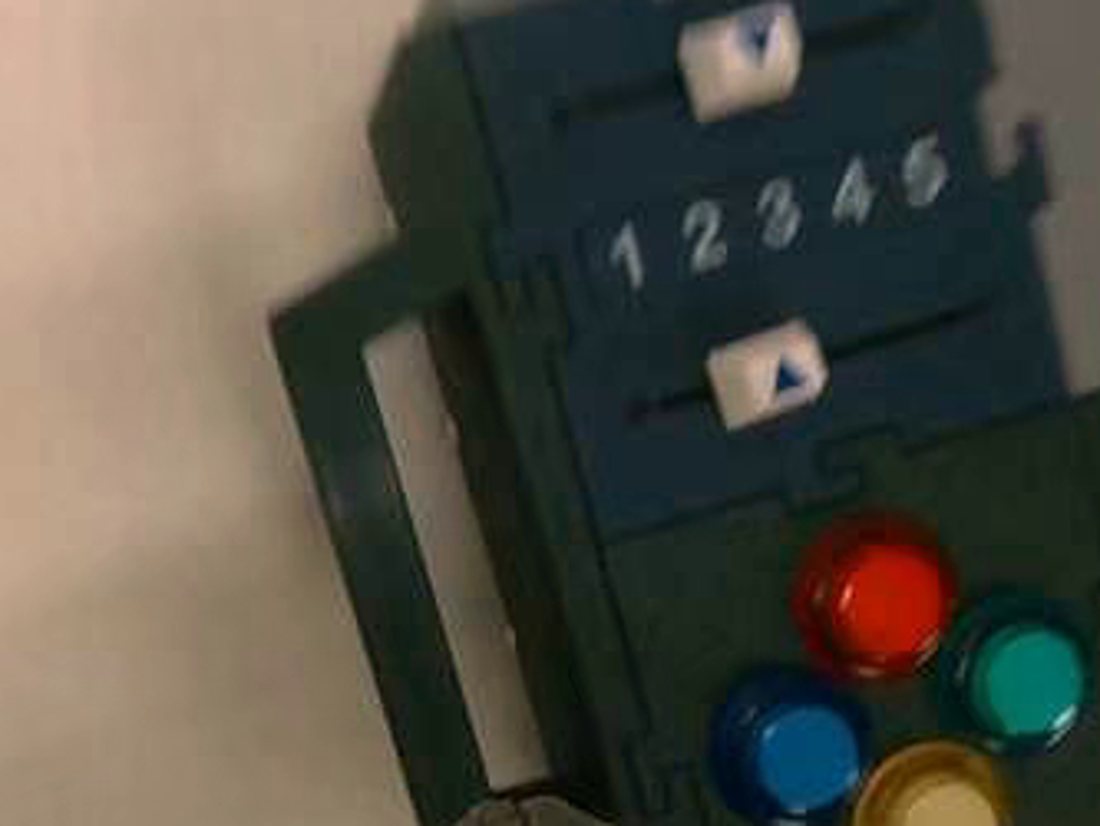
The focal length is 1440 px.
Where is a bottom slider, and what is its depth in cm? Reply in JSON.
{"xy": [764, 375], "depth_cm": 25.3}
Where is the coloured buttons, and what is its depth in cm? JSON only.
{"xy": [867, 602], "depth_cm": 26.7}
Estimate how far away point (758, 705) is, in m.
0.272
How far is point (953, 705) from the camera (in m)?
0.279
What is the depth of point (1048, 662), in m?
0.274
